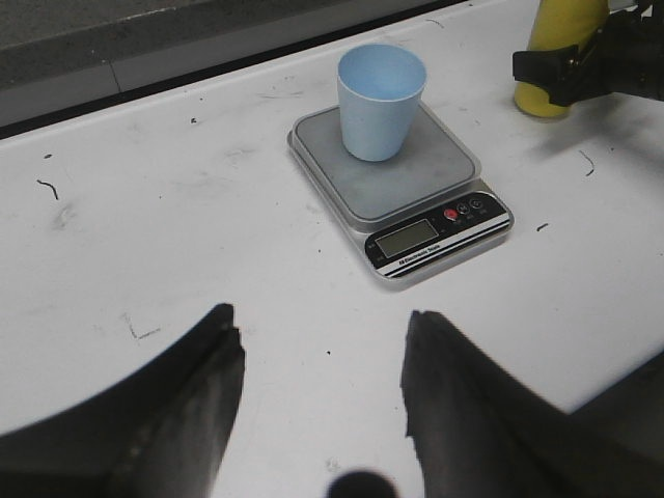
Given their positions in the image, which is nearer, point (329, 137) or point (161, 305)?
point (161, 305)

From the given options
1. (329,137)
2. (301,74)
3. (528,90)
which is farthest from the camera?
(301,74)

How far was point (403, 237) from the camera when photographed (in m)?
0.445

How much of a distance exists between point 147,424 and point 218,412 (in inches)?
1.26

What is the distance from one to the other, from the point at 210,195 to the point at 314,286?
0.143 m

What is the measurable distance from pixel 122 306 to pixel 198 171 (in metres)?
0.156

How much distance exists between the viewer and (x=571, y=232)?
483 millimetres

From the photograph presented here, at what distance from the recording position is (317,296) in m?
0.432

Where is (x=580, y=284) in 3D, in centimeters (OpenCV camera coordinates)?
(21.7, 5.2, 44.9)

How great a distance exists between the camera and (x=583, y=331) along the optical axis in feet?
1.384

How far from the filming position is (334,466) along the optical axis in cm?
35.4

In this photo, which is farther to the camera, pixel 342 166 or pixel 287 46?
pixel 287 46

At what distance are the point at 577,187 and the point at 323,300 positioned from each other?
0.288 m

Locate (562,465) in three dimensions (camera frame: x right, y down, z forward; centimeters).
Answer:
(2.9, 3.0, 6.4)

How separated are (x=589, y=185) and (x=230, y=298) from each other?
0.373 metres

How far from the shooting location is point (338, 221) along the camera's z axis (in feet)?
1.515

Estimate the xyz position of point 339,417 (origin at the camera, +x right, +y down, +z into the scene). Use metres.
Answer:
(0.005, 0.140, 0.373)

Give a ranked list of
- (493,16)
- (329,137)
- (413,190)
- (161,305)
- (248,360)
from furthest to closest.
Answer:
(493,16) > (329,137) > (413,190) > (161,305) > (248,360)

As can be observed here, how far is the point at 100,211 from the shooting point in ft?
1.565

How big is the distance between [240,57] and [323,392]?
0.409 meters

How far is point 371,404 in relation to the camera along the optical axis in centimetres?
38.0

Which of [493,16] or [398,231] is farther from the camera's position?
[493,16]

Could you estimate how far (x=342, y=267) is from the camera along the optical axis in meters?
0.450
